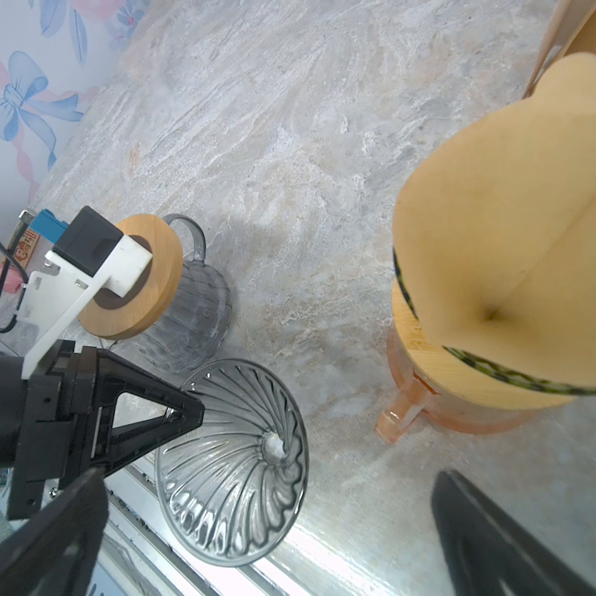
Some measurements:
Query: When the dripper and the brown paper coffee filter are slid together sideways, which edge of the dripper makes contact, right or left?
Result: right
Query: If the camera image is displayed rotated a half-turn, which side, right or left, would the brown paper coffee filter be on relative to the wooden collar?
Result: left
Query: If your eyes travel down the frame, which of the dripper or the wooden collar is the final one they meet?
Result: the dripper
Query: To tow the wooden collar further from the centre of the photo, which side of it should the rope be tied to, right or left?
Result: left
Query: Would the camera flash's light be weaker by the time it reached the brown paper coffee filter than at the dripper?
Result: no
Query: Would the camera flash's light be stronger by the time it reached the wooden collar than at the brown paper coffee filter?
Result: no
